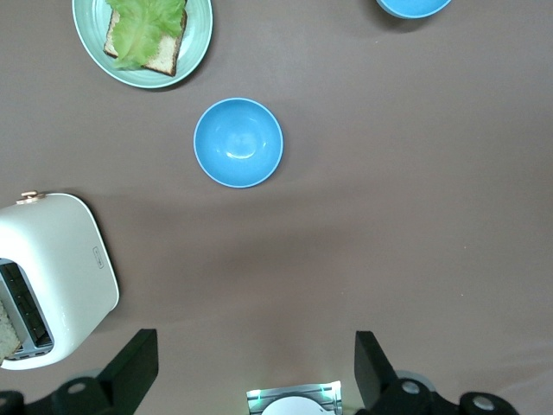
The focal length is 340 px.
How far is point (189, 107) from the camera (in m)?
0.54
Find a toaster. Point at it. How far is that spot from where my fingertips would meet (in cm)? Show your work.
Where the fingertips would meet: at (258, 338), depth ≈ 16.4 cm
Toaster: at (58, 284), depth ≈ 46.0 cm
Ahead = object depth - fingertip depth = 46.0 - 16.4 = 29.6 cm
Right of the fingertips ≈ -29.6 cm
Down from the fingertips ≈ 4.0 cm
Total distance = √(ahead² + right² + down²) = √(29.6² + (-29.6)² + 4.0²) = 42.1 cm
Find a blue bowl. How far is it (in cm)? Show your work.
Position in the image: (238, 143)
Opposite edges: (193, 142), (282, 142)
Span in the image = 282 - 193 = 89 px
Physical span ≈ 13.7 cm
Distance = focal length × physical span / span in the image = 340 × 13.7 / 89 = 52.3 cm
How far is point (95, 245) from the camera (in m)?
0.56
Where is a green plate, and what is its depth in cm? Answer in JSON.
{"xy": [91, 13], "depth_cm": 49.0}
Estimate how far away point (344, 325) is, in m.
0.66
